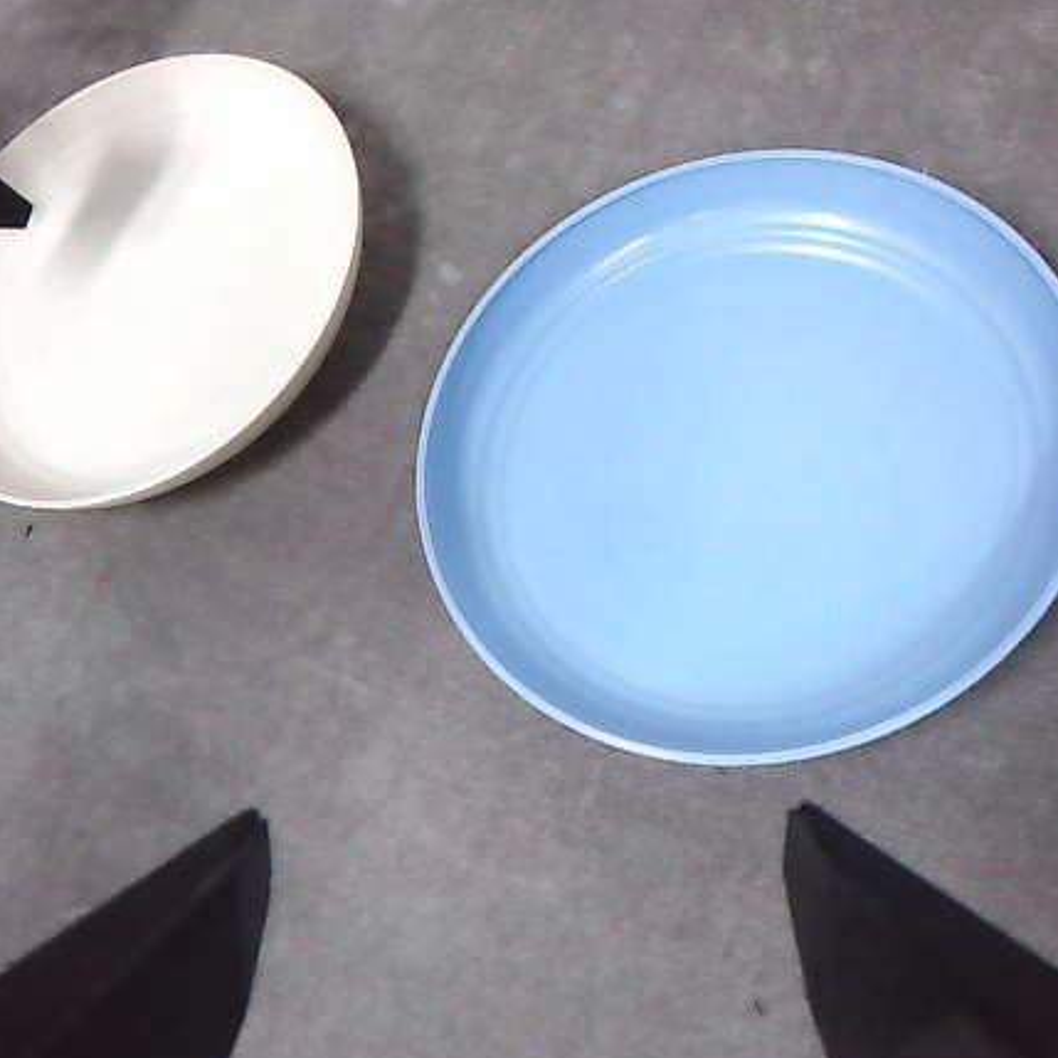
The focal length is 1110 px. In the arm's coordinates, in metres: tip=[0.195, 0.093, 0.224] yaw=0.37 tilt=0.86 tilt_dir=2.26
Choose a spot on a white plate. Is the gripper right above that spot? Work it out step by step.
White plate: at (102, 348)
Going straight down, the gripper lands at: (777, 994)
Gap right in the image ≈ -0.242 m
Gap up in the image ≈ 0.243 m
Image right, in the arm's axes = (cos(yaw), sin(yaw)) = (cos(0.37), sin(0.37)) = (0.932, 0.362)
Image up, in the arm's axes = (-sin(yaw), cos(yaw)) = (-0.362, 0.932)
Move = gap right × image right + gap up × image up = -0.242 × (0.932, 0.362) + 0.243 × (-0.362, 0.932) = (-0.314, 0.139) m
Target = tip + move = (0.195, 0.093) + (-0.314, 0.139) = (-0.119, 0.232) m
Length of the move = √((-0.314)² + 0.139²) = 0.343 m
Lined up (within 0.02 m)? 0.343 ≥ 0.02, so no
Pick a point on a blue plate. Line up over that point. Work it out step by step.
Blue plate: at (760, 452)
Going straight down, the gripper lands at: (777, 994)
Gap right in the image ≈ 0.010 m
Gap up in the image ≈ 0.158 m
Image right, in the arm's axes = (cos(yaw), sin(yaw)) = (cos(0.37), sin(0.37)) = (0.932, 0.362)
Image up, in the arm's axes = (-sin(yaw), cos(yaw)) = (-0.362, 0.932)
Move = gap right × image right + gap up × image up = 0.010 × (0.932, 0.362) + 0.158 × (-0.362, 0.932) = (-0.048, 0.151) m
Target = tip + move = (0.195, 0.093) + (-0.048, 0.151) = (0.147, 0.244) m
Length of the move = √((-0.048)² + 0.151²) = 0.158 m
Lined up to begin with (within 0.02 m)? 0.158 ≥ 0.02, so no
